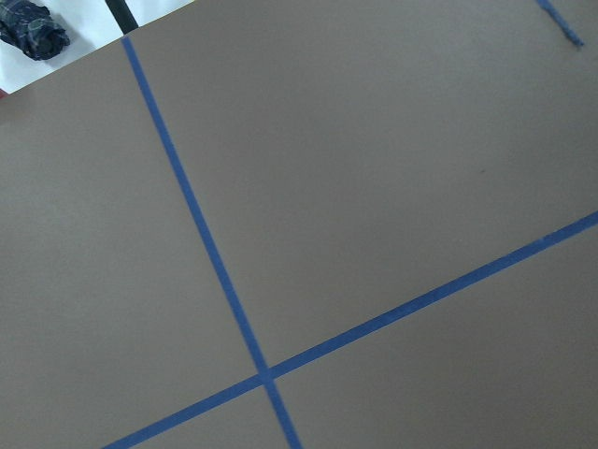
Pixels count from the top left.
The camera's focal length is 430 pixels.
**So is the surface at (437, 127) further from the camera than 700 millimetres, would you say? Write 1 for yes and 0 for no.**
0

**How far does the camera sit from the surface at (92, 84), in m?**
roughly 0.475 metres

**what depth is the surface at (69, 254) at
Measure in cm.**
roughly 43.1 centimetres

